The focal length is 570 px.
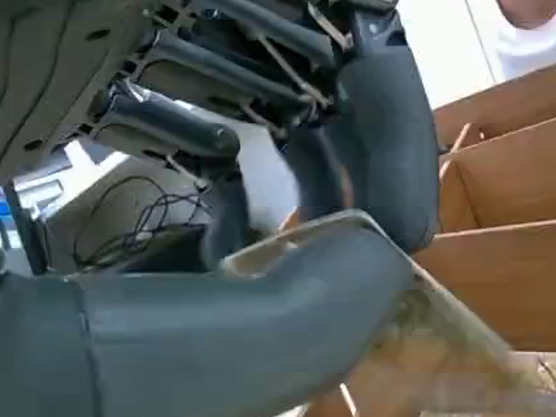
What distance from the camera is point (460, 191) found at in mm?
217

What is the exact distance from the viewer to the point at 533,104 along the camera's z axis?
212 mm

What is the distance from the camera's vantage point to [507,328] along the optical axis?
169 millimetres

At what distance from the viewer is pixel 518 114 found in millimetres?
217
